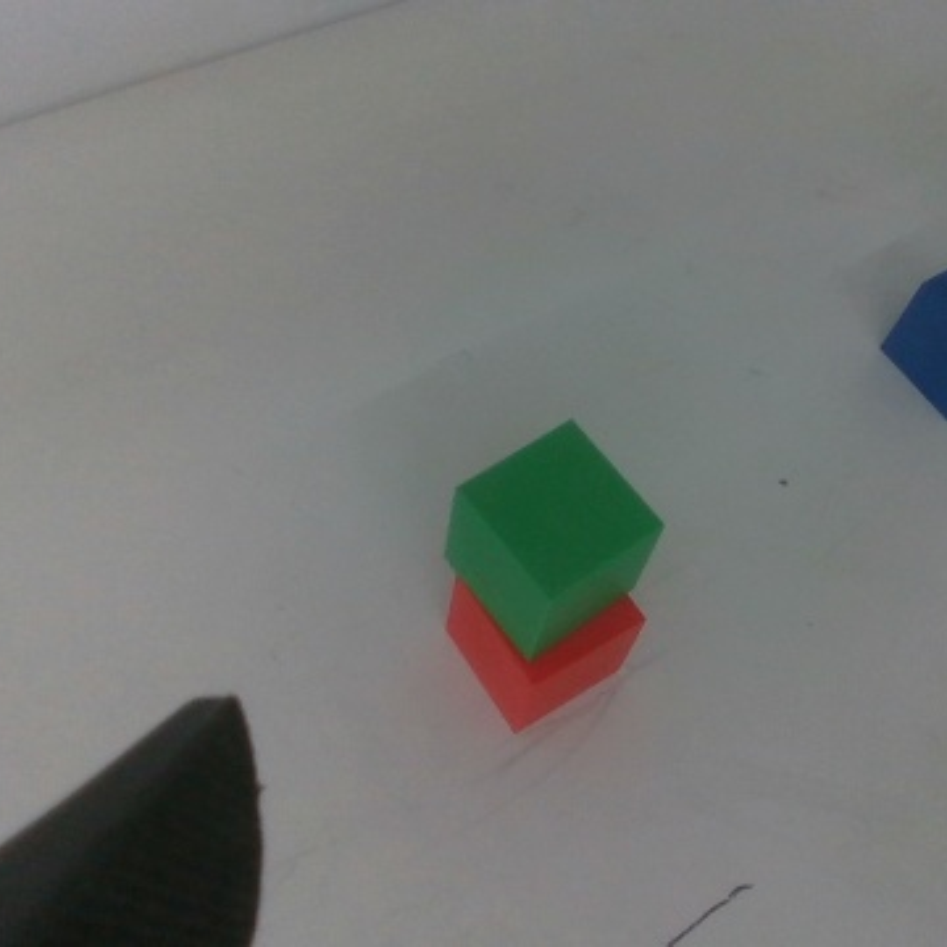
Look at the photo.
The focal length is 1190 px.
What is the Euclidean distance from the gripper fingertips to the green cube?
26.2 cm

